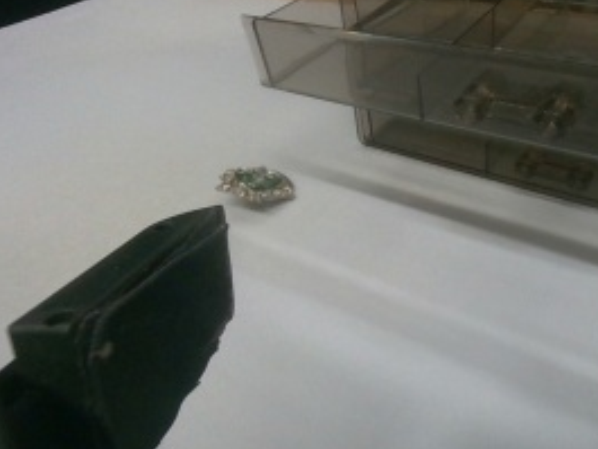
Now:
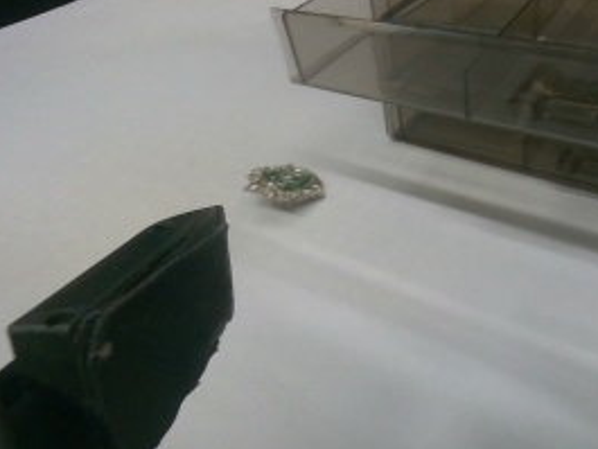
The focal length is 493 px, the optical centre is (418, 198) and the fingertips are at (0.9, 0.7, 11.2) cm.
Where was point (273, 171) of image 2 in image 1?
[245, 172]
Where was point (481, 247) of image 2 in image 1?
[442, 245]
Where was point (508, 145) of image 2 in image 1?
[472, 151]
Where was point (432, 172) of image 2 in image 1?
[398, 175]
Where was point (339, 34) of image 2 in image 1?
[310, 42]
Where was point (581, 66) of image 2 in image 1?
[522, 71]
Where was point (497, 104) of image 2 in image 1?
[447, 106]
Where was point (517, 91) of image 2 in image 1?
[464, 93]
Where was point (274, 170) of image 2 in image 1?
[246, 171]
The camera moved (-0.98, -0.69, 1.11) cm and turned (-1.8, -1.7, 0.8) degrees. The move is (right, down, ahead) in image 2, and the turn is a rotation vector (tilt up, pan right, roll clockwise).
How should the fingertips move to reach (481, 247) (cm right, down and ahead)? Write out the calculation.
Same point in image 1: (442, 245)
Lens distortion: small
With the camera's turn undone = (442, 245) rotated by (1.8, 1.7, -0.8) degrees = (457, 229)
Disparity in x = 457 - 481 = -24 px
Pixels from centre = 457 - 418 = 39 px
Depth = (focal length * move right - pixels from centre * move ahead) / disparity = (493 * (-0.98) - 39 * 1.11) / (-24) = (-483.14 - 43.29) / (-24) = -526.43 / (-24) = 21.9 cm
Right of the camera = (x - centre x) * depth / focal length = (481 - 418) * 21.9 / 493 = 2.8 cm
Down from the camera = (y - centre y) * depth / focal length = (247 - 198) * 21.9 / 493 = 2.2 cm
Offset = (right, down, depth) - fingertips = (2.8, 2.2, 21.9) - (0.9, 0.7, 11.2) = (1.9, 1.5, 10.7) cm
Is that point where the fingertips would close? no
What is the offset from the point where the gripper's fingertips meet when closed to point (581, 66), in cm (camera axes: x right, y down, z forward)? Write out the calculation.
Same point in image 1: (522, 71)
Lens distortion: small
With the camera's turn undone = (522, 71) rotated by (1.8, 1.7, -0.8) degrees = (536, 52)
Disparity in x = 536 - 581 = -45 px
Pixels from centre = 536 - 418 = 118 px
Depth = (focal length * move right - pixels from centre * move ahead) / disparity = (493 * (-0.98) - 118 * 1.11) / (-45) = (-483.14 - 130.98) / (-45) = -614.12 / (-45) = 13.6 cm
Right of the camera = (x - centre x) * depth / focal length = (581 - 418) * 13.6 / 493 = 4.5 cm
Down from the camera = (y - centre y) * depth / focal length = (66 - 198) * 13.6 / 493 = -3.6 cm
Offset = (right, down, depth) - fingertips = (4.5, -3.6, 13.6) - (0.9, 0.7, 11.2) = (3.6, -4.3, 2.4) cm
Is that point where the fingertips would close? no
